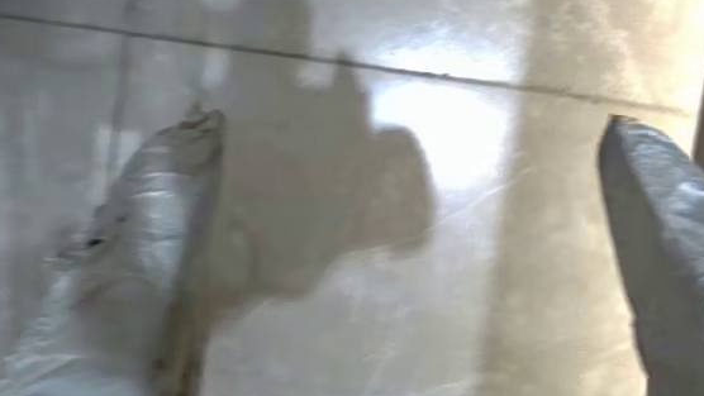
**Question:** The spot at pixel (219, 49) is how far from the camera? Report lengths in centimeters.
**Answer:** 68.3

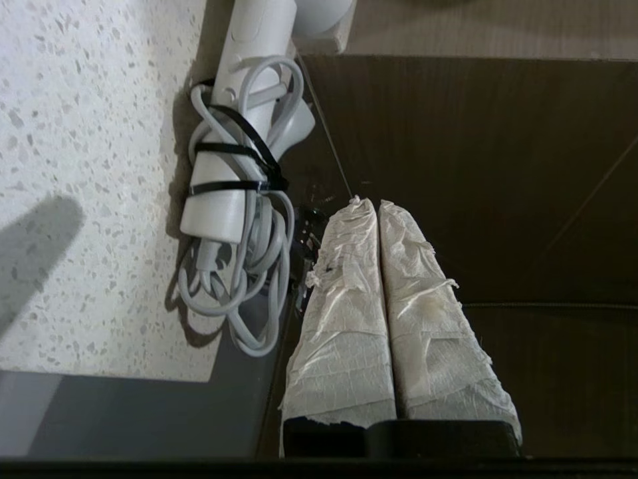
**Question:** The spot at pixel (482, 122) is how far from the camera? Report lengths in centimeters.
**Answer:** 39.3

